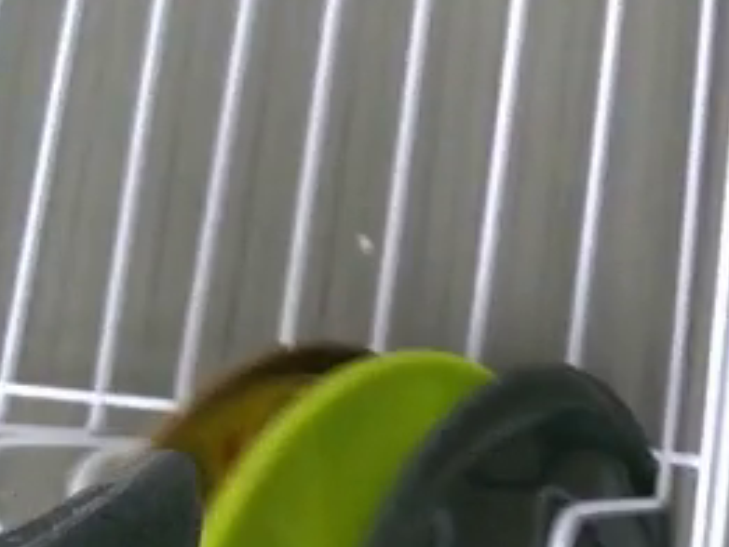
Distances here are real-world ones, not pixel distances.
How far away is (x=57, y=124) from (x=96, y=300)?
0.064 meters

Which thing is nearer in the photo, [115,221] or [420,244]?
[420,244]

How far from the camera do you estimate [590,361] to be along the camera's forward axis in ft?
1.119

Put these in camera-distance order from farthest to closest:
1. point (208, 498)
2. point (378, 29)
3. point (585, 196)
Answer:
point (378, 29) → point (585, 196) → point (208, 498)

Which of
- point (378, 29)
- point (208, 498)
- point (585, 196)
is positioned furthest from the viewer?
point (378, 29)

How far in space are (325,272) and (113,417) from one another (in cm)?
8.6

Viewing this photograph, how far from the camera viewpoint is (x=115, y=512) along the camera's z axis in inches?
4.95

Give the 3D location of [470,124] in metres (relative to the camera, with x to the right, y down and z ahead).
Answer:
(0.036, -0.049, 0.364)

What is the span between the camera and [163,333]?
14.98 inches

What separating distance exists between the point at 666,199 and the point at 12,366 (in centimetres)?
22.6

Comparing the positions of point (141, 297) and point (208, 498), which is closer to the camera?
point (208, 498)

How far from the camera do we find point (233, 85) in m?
0.387

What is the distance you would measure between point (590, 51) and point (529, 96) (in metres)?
0.025

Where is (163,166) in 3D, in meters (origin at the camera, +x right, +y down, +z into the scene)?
(-0.066, -0.036, 0.391)

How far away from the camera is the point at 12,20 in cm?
41.5

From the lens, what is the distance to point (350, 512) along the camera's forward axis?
0.841 feet

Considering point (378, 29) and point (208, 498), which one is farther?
point (378, 29)

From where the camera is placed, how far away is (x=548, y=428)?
278 millimetres

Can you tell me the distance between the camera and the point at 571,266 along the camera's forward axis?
1.141ft

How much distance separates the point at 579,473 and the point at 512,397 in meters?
0.056

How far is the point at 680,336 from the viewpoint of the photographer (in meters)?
0.335

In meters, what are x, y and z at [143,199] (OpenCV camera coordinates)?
(-0.073, -0.025, 0.390)

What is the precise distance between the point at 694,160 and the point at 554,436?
0.373 ft
